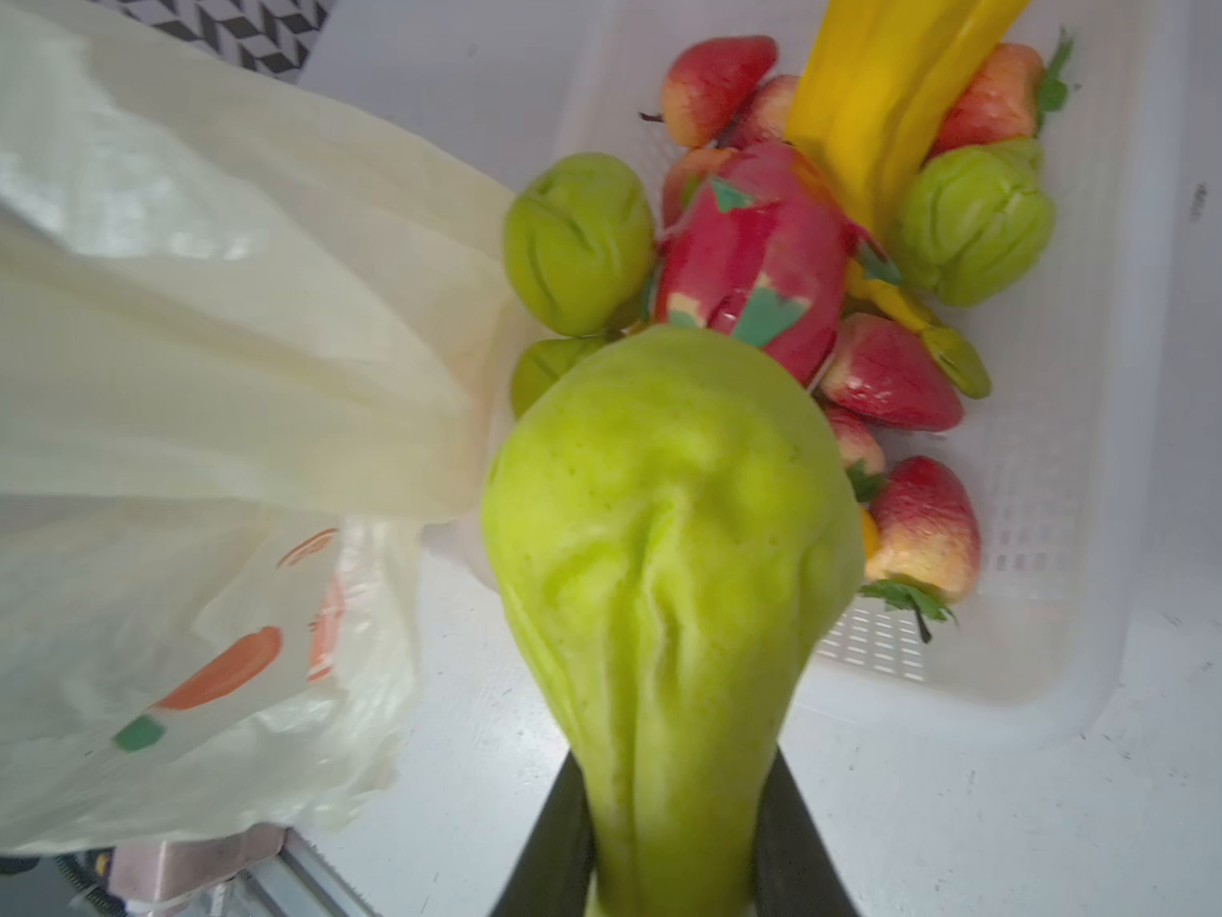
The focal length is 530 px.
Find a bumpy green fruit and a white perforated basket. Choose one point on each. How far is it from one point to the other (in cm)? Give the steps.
Bumpy green fruit: pixel (578, 222), depth ~ 22.9 cm
White perforated basket: pixel (1036, 671), depth ~ 18.8 cm
Difference across the image ~ 23.3 cm
Depth difference = 22.9 - 18.8 = 4.1 cm
Distance = sqrt(difference across the image**2 + depth difference**2) = sqrt(23.3**2 + 4.1**2) = 23.7 cm
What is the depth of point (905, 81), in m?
0.239
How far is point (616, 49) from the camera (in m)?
0.314
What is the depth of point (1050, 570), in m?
0.197
